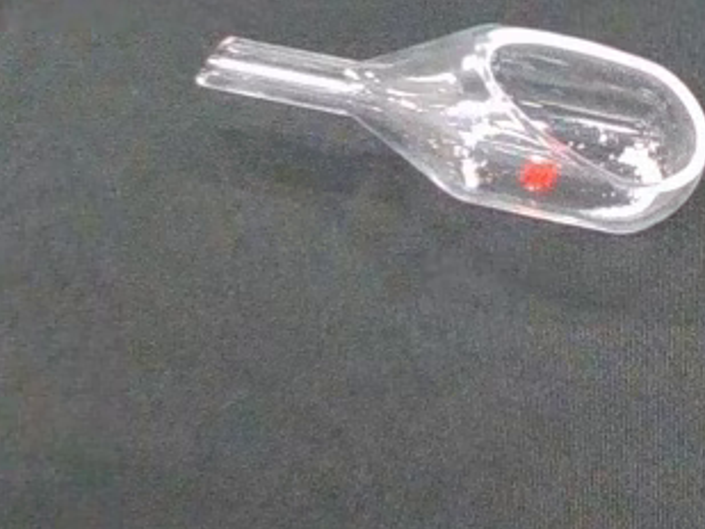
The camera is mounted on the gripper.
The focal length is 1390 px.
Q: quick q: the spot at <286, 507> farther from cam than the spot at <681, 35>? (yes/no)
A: no
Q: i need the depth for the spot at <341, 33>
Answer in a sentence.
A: Along the camera's viewing axis, the spot at <341, 33> is 31.9 cm out.
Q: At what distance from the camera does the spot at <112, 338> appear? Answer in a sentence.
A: From the viewpoint of this photo, the spot at <112, 338> is 27.3 cm away.
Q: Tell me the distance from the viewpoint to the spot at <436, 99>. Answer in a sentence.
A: As far as I can tell, the spot at <436, 99> is 27.9 cm from the camera.
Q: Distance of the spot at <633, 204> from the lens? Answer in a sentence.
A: The spot at <633, 204> sits 27.6 cm from the camera.
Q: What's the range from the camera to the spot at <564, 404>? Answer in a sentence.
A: Measured from the camera, the spot at <564, 404> is 25.5 cm away.
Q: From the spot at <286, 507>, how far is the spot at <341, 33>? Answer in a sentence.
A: As the crow flies, the spot at <286, 507> to the spot at <341, 33> is 12.0 cm.
